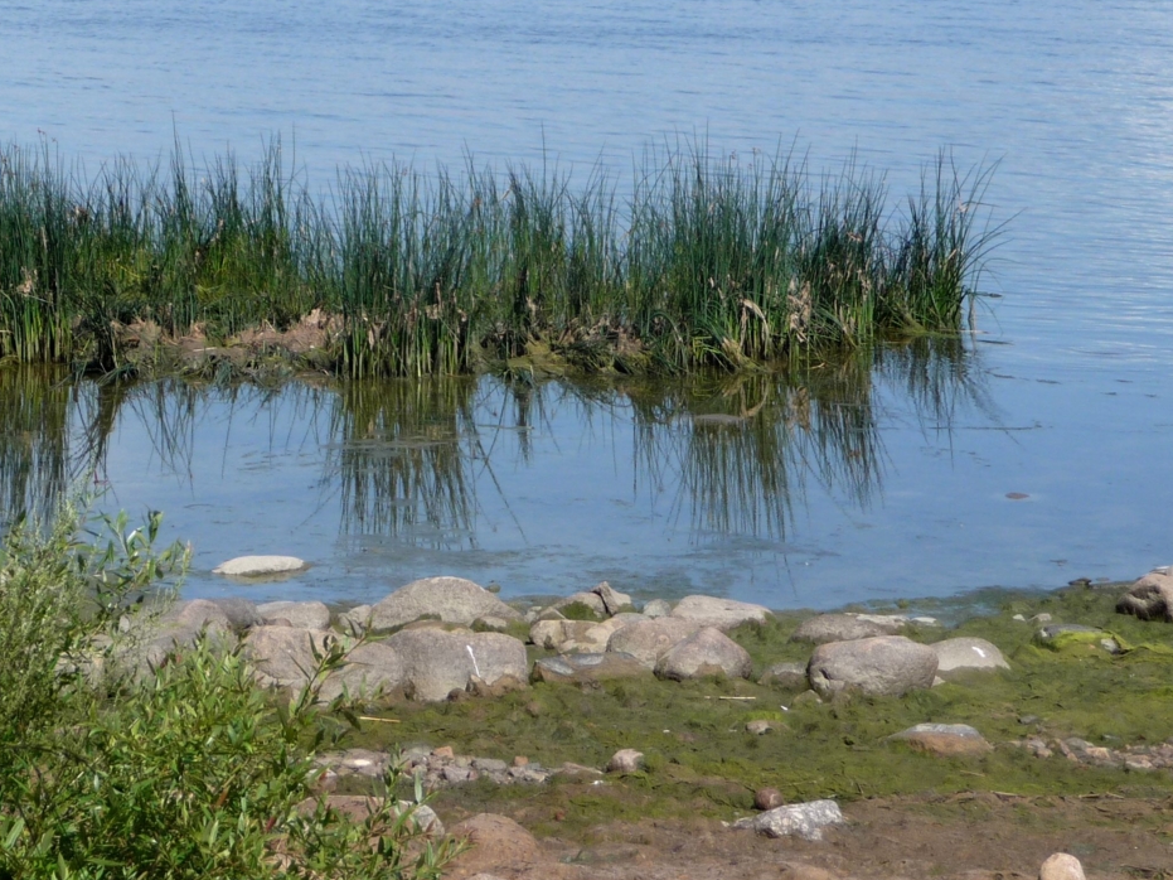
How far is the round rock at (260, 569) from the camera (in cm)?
1634.4
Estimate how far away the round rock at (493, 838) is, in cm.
1045.3
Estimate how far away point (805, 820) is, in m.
10.91
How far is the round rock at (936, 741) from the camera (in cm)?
1242.2
